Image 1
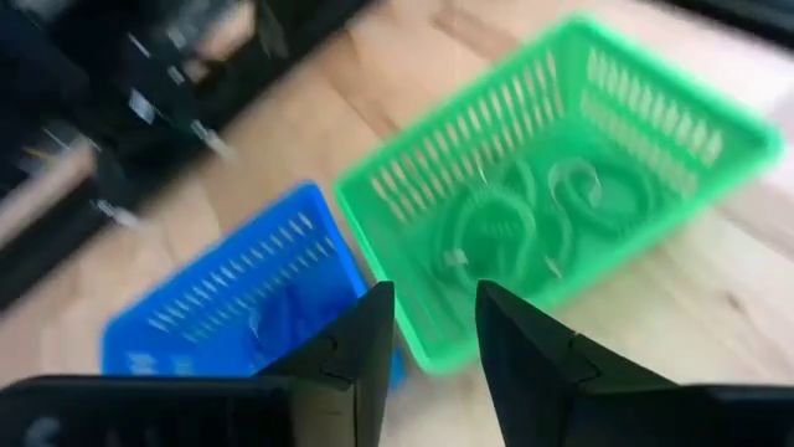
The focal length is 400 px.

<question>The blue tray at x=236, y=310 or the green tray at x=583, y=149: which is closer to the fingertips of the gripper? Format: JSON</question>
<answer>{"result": "green tray"}</answer>
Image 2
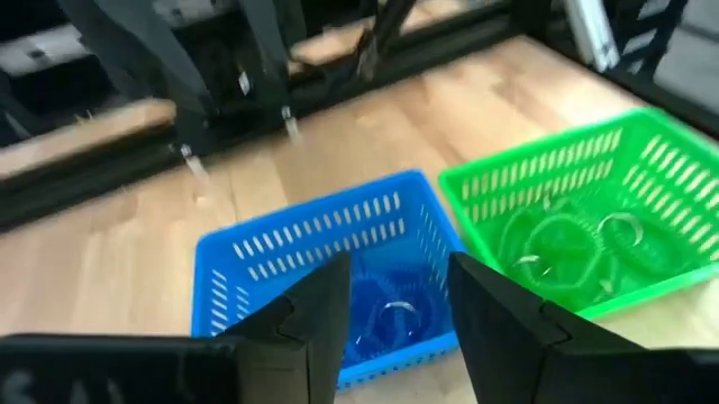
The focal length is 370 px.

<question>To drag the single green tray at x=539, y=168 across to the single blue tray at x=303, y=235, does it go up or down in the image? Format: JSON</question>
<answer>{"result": "down"}</answer>
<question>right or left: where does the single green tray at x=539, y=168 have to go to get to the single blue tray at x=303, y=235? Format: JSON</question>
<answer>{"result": "left"}</answer>
